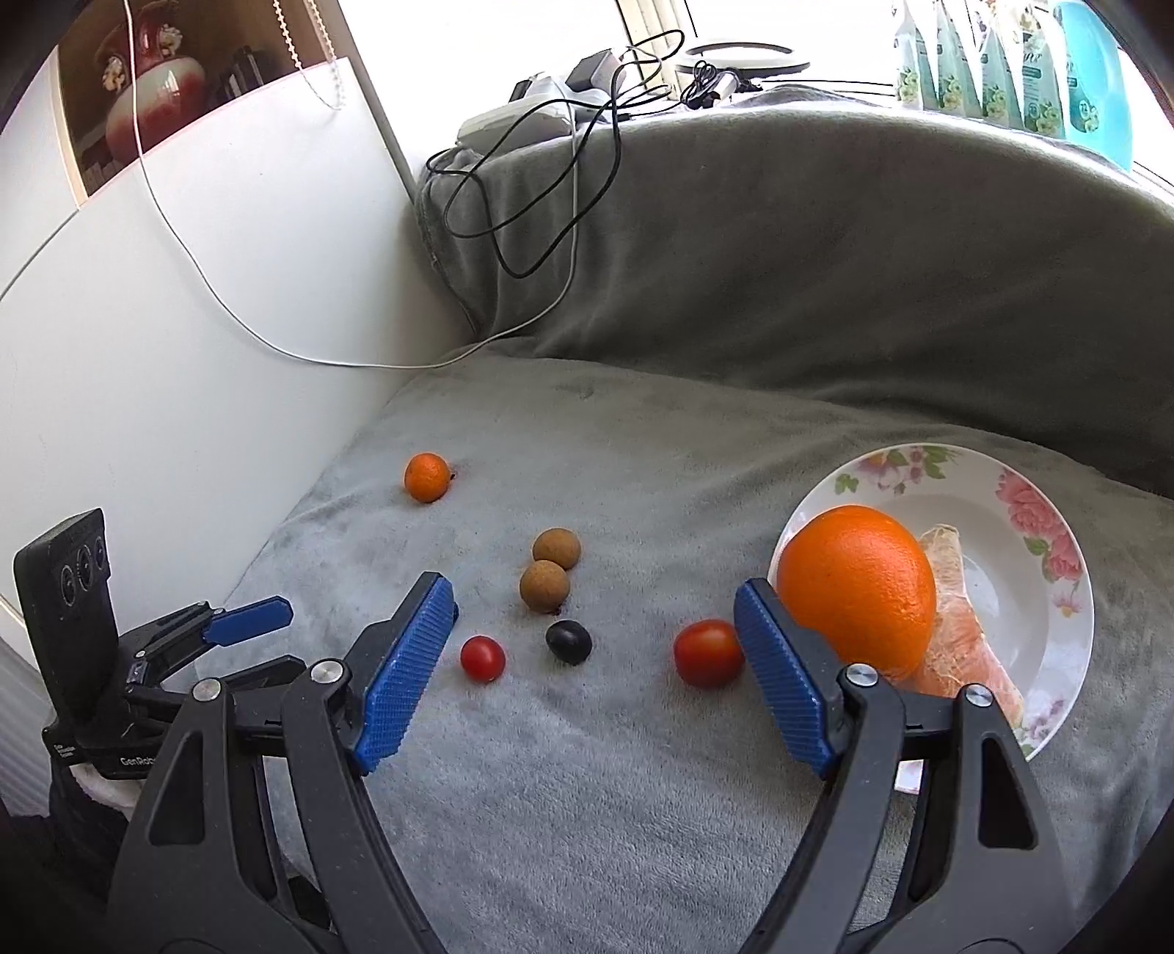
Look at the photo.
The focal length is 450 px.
[request] Quick one: tapping the small brown fruit at <544, 584> to move it nearer the large orange at <853, 574>. left or right side, as seen in the image?
[reply] left
[request] If the small brown fruit at <544, 584> were nudged slightly to the left from the camera's view, would the small brown fruit at <544, 584> and the large orange at <853, 574> end up closer together or further apart?
[reply] further apart
